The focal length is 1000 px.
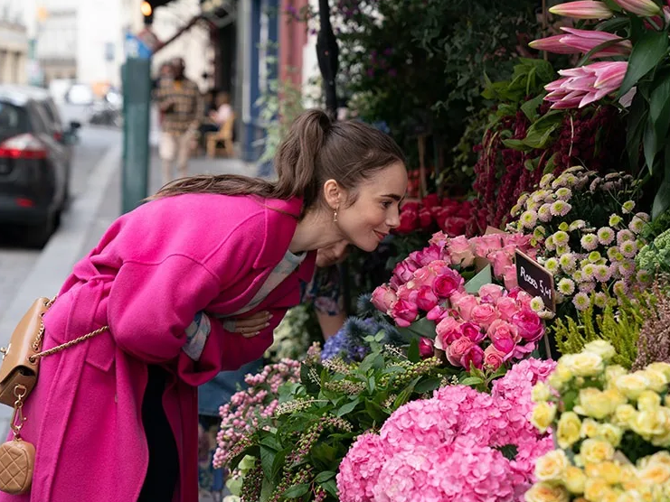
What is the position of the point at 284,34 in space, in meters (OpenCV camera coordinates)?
(-0.78, -3.33, 15.48)

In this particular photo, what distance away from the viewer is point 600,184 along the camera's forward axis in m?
2.40

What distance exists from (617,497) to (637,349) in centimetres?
50

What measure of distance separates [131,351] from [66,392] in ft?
0.69

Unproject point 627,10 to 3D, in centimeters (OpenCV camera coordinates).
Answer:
(58, -47, 195)

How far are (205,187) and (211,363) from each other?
0.43m

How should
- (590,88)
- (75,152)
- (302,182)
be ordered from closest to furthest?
(590,88)
(302,182)
(75,152)

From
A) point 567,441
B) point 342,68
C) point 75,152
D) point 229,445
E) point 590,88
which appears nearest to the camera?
point 567,441

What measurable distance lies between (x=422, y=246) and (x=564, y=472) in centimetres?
216

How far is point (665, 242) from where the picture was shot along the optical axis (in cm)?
202

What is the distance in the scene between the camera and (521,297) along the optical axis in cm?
220

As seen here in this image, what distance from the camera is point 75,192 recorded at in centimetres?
1466

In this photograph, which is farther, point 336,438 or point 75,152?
point 75,152

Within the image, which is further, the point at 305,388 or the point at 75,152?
the point at 75,152

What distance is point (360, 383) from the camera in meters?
2.22

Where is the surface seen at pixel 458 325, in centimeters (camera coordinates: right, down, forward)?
(27, 17, 221)

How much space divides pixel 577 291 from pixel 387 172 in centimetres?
55

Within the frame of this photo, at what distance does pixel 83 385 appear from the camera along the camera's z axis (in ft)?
7.87

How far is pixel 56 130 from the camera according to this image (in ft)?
38.1

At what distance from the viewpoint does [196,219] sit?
2.29m

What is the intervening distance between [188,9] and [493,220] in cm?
3698

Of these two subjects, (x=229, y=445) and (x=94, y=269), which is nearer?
(x=94, y=269)

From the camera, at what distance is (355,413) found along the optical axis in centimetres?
215
